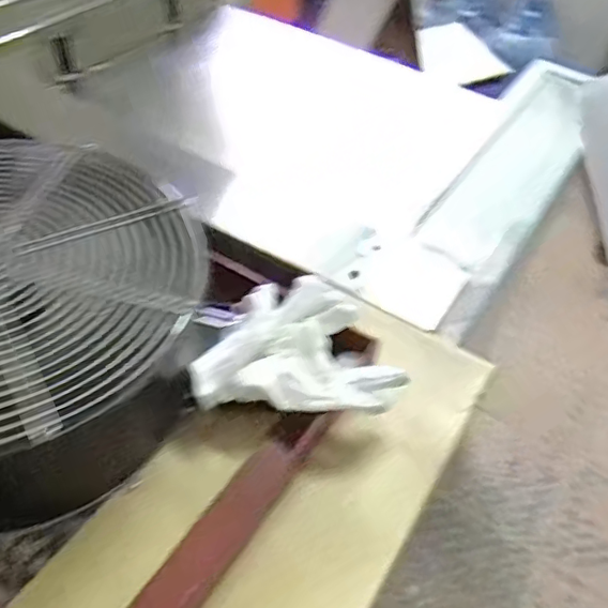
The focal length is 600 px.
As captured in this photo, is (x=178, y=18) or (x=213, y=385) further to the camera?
(x=178, y=18)

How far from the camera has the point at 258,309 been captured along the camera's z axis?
1.725 ft

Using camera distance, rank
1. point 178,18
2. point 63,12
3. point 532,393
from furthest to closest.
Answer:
1. point 532,393
2. point 178,18
3. point 63,12

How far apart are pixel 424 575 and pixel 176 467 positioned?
3.607 ft

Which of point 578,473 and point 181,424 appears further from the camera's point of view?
point 578,473

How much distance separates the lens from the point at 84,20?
121.7 centimetres

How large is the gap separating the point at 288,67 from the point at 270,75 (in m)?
0.049

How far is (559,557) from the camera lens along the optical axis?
4.670 ft

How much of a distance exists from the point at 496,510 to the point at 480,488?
6.2cm

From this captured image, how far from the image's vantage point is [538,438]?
1.760 m

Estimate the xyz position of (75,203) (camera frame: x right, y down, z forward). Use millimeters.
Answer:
(-189, -83, 497)

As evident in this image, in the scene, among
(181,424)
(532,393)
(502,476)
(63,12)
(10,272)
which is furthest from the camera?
(532,393)

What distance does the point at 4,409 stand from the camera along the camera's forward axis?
0.354 m

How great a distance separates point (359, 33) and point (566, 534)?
1673 mm

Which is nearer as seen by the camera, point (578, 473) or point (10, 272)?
point (10, 272)

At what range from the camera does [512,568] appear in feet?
4.624

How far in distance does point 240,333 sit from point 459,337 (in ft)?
0.733

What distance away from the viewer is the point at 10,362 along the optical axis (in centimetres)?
37.8

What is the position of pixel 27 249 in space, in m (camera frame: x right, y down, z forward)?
(-0.210, -0.041, 0.455)

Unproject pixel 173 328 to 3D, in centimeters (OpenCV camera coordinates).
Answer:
(-9.0, 1.7, 41.5)

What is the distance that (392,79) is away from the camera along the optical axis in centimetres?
126.7

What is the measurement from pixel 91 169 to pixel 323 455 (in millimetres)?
319

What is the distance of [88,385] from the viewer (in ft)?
1.229
